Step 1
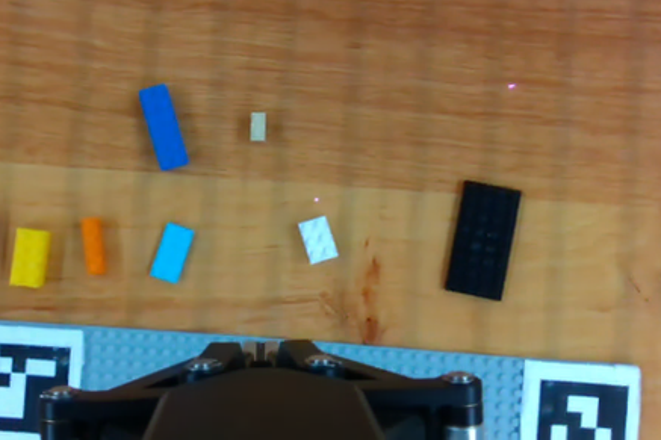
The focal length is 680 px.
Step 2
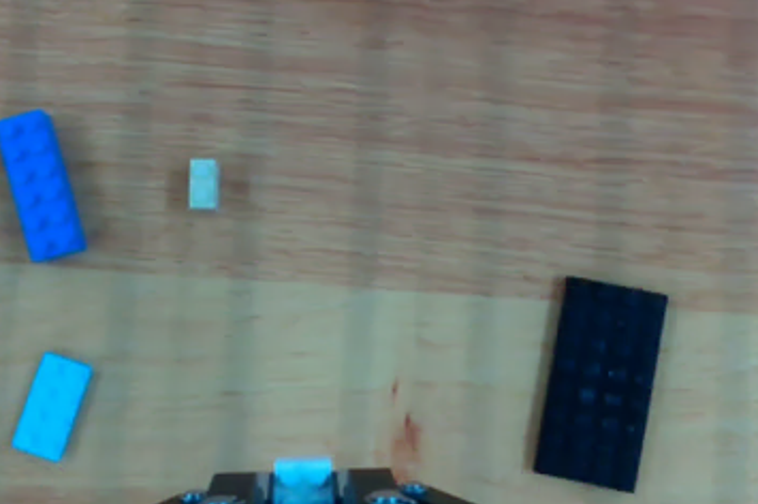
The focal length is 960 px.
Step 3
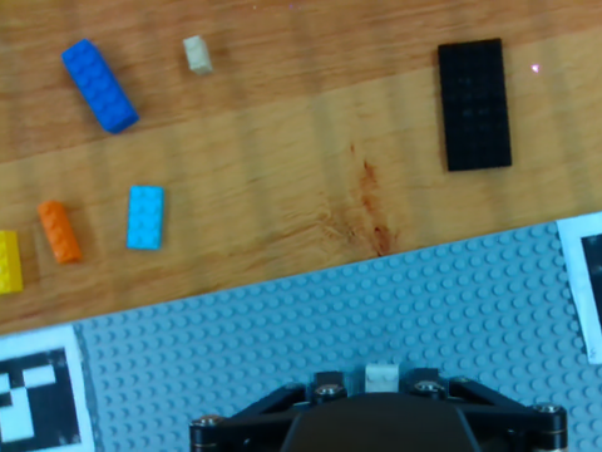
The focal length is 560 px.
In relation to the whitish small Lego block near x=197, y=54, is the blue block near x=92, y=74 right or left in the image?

left

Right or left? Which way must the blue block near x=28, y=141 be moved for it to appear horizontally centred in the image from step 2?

right

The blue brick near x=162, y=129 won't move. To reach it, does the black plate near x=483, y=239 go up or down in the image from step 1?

up

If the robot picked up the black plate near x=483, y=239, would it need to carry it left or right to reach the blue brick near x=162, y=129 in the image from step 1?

left

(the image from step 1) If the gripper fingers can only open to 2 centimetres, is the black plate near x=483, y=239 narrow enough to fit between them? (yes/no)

no

